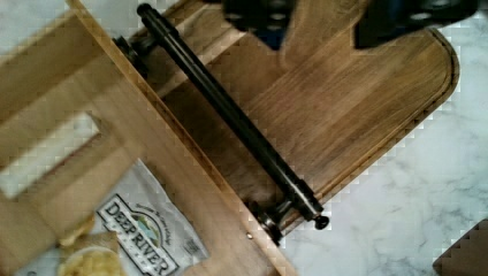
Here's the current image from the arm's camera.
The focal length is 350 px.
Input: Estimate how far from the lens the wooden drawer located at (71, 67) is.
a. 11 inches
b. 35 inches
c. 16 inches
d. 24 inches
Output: c.
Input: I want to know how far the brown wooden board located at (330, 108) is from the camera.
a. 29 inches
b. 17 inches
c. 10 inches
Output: b.
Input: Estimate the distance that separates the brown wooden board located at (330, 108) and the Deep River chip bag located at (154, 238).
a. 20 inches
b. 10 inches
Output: b.
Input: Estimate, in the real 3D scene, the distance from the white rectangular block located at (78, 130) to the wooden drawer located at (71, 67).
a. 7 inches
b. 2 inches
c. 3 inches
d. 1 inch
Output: c.
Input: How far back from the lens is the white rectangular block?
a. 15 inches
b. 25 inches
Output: a.
